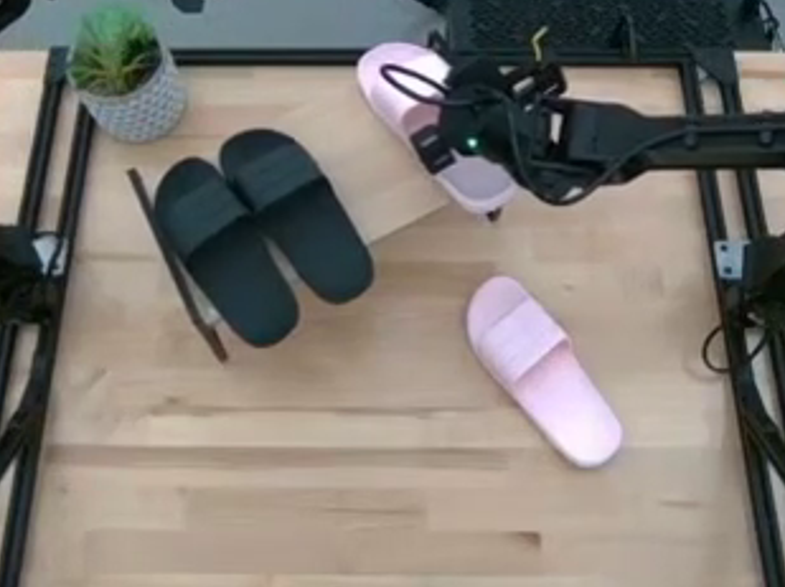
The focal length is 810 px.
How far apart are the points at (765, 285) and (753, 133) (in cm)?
28.1
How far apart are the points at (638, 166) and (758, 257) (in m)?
0.265
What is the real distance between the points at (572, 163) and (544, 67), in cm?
16.3
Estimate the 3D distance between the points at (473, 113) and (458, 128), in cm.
2.0
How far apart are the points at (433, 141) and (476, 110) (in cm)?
12.6
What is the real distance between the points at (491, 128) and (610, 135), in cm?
10.7
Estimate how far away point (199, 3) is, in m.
0.570
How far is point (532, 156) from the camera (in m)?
0.756
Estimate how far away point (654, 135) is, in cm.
72.2
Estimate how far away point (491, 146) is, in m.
0.756
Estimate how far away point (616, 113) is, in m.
0.742
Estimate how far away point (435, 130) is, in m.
0.873
